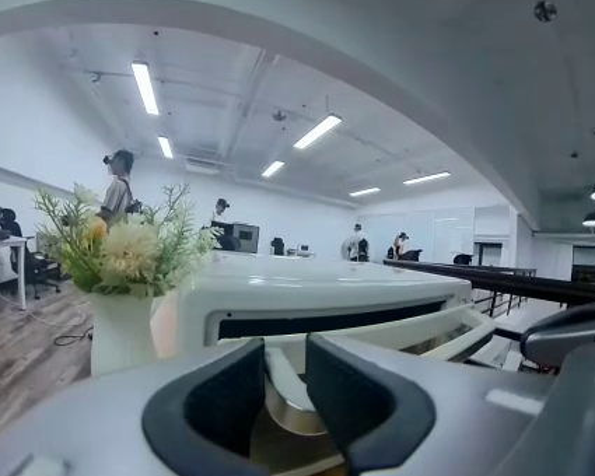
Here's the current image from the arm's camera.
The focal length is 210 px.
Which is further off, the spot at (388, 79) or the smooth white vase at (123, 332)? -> spot at (388, 79)
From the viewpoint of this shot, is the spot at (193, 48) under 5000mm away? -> yep
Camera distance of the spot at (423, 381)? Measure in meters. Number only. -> 0.050
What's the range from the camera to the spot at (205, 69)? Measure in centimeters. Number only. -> 237.3
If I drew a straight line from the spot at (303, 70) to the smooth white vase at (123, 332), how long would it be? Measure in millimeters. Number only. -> 3336
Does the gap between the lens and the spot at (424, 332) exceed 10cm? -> yep
